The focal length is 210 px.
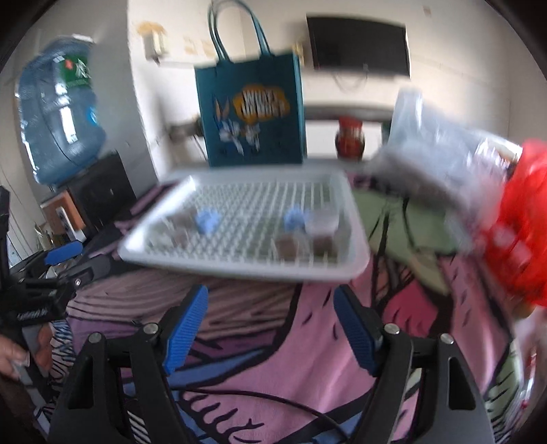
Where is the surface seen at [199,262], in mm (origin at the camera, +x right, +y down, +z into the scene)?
(-72, 32, 200)

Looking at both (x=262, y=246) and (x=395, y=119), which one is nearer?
(x=262, y=246)

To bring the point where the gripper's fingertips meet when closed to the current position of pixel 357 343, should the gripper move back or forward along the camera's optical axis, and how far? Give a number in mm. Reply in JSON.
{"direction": "back", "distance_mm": 54}

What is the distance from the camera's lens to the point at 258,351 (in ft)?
0.526

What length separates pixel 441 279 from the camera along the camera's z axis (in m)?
0.181

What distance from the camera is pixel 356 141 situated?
46.8cm

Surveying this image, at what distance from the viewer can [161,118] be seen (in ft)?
1.721

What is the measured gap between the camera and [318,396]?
0.395 feet

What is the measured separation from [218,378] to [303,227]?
0.189 meters

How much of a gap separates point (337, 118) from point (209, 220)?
448 mm

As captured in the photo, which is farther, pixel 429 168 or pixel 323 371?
pixel 429 168

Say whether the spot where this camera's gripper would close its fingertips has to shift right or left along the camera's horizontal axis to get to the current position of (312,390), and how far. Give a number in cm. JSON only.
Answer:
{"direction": "right", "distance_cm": 3.1}

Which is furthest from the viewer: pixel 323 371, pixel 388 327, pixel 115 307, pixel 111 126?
pixel 111 126

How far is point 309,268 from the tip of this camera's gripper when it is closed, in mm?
65

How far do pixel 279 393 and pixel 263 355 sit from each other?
3.8 cm

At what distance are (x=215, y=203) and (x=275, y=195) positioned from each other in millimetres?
105

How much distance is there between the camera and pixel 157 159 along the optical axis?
0.543 m

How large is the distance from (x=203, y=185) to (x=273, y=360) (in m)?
0.363

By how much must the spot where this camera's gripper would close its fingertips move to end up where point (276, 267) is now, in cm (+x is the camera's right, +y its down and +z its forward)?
(0.3, -0.3, 6.0)

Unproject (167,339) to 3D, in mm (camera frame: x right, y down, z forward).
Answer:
(-40, 42, 65)

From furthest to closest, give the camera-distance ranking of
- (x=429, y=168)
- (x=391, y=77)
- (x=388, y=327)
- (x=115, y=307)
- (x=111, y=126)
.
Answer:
(x=391, y=77)
(x=111, y=126)
(x=429, y=168)
(x=115, y=307)
(x=388, y=327)

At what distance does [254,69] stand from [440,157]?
1.459 feet

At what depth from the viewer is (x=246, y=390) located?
0.131 m

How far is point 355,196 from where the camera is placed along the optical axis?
344 millimetres

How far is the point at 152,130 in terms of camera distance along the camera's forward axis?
498 mm

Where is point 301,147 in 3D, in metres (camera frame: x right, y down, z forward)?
(0.072, -0.200, 0.473)

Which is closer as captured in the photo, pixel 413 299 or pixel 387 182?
pixel 413 299
